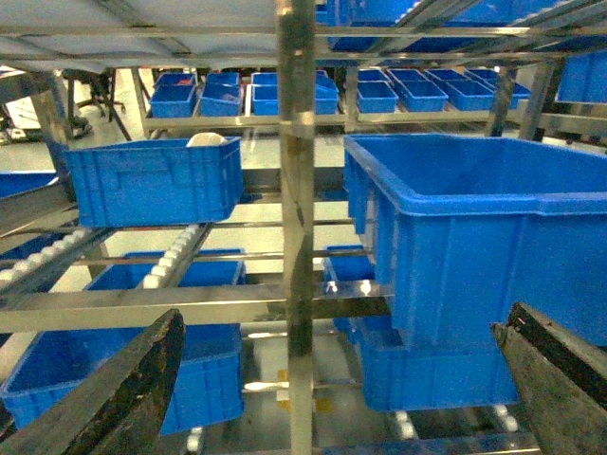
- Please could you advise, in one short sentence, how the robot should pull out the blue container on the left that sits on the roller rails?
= Grip it firmly by its rim and slide it slowly along the rollers, keeping it level.
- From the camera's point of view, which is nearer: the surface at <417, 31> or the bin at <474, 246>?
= bin at <474, 246>
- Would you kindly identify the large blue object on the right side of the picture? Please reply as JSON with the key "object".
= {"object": "bin"}
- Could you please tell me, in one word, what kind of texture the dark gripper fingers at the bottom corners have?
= Ridged
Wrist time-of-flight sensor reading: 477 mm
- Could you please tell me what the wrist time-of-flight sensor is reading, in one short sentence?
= The wrist time-of-flight sensor reads 477 mm.
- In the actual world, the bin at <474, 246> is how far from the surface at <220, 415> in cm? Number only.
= 68.2
